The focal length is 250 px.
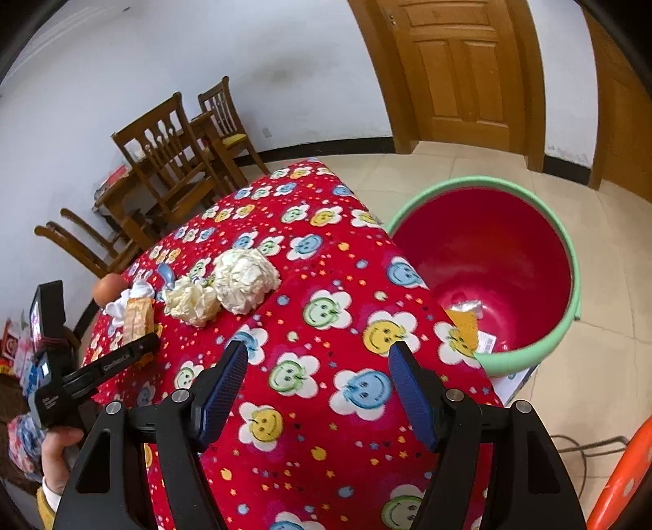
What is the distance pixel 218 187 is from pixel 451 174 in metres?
1.313

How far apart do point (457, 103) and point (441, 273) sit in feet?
4.838

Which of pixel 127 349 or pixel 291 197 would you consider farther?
pixel 291 197

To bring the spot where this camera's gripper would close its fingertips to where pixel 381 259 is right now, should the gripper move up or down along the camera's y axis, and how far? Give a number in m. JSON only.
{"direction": "up", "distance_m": 0.054}

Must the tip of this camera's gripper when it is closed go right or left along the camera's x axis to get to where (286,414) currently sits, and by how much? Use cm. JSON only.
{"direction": "left", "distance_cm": 2.4}

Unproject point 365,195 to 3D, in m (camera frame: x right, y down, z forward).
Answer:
(0.245, -0.448, 1.292)

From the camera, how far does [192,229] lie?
40.8 centimetres

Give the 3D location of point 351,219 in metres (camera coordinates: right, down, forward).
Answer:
(0.033, -0.063, 0.259)

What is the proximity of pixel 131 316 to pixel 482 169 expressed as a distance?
159.0 cm

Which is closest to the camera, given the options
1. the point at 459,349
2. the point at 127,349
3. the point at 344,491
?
the point at 344,491

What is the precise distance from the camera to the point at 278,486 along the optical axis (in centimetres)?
11.9

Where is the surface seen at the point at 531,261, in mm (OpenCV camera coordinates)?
(290, -24, 256)

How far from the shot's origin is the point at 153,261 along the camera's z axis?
16.24 inches

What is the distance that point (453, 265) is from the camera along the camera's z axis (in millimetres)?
381

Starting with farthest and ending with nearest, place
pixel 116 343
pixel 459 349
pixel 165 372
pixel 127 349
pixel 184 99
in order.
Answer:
pixel 184 99 > pixel 116 343 > pixel 165 372 > pixel 127 349 > pixel 459 349

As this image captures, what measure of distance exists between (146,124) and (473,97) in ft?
5.871

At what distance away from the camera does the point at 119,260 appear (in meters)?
1.047

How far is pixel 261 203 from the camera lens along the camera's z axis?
14.52 inches

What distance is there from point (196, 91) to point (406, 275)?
108.05 inches

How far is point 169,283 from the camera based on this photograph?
0.959 feet

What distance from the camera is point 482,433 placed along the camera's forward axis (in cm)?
5.8

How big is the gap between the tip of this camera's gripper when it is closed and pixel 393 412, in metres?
0.059

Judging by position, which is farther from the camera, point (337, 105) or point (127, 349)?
point (337, 105)

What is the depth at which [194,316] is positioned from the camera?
0.701ft

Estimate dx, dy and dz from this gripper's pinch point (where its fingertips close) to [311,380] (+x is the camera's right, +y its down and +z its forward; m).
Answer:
(-0.007, 0.032, 0.032)

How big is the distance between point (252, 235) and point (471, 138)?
5.509 feet

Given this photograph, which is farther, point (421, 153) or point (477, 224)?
point (421, 153)
